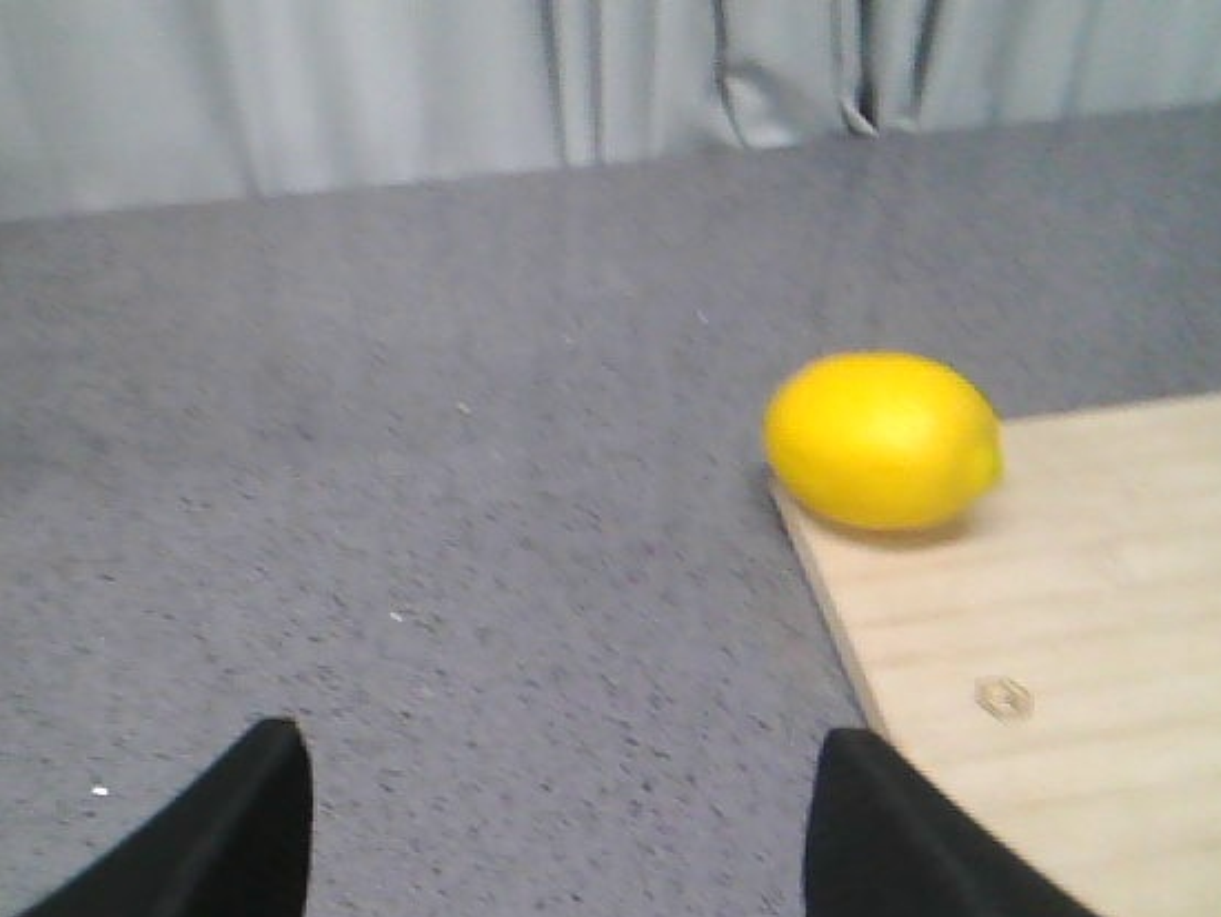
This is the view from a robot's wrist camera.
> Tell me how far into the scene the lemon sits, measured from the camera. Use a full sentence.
In this image, the depth of the lemon is roughly 0.379 metres.
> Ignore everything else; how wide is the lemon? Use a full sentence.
In reality, the lemon is 0.082 metres wide.
